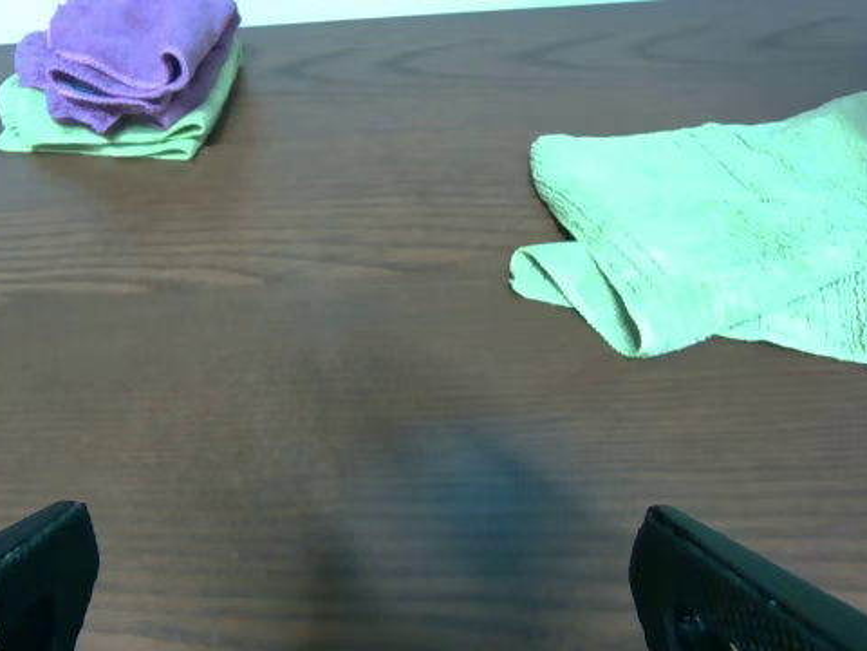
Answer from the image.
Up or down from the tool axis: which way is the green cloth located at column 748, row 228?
down
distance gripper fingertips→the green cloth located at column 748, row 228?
0.338 m
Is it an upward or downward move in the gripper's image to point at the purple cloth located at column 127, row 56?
up
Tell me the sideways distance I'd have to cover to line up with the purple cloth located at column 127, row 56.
left by 0.141 m
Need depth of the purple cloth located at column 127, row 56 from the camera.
0.360 m
